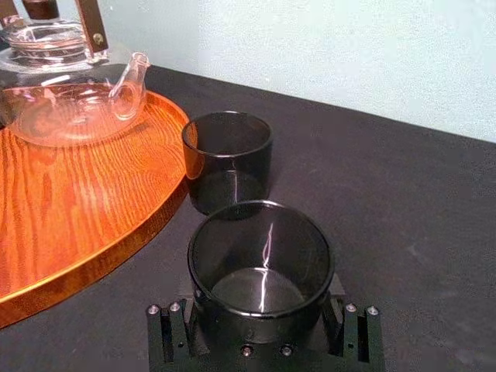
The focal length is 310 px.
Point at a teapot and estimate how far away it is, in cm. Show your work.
Location: (73, 91)
Opposite edges: (74, 21), (74, 145)
Apparent size = 145 - 21 = 124 px
Actual size ≈ 11.4 cm
Distance = focal length · actual size / apparent size = 310 · 11.4 / 124 = 28.5 cm
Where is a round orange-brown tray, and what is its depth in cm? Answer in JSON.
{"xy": [81, 207], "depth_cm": 23.4}
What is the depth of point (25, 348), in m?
0.157
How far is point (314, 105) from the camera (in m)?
0.393
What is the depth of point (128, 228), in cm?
21.7
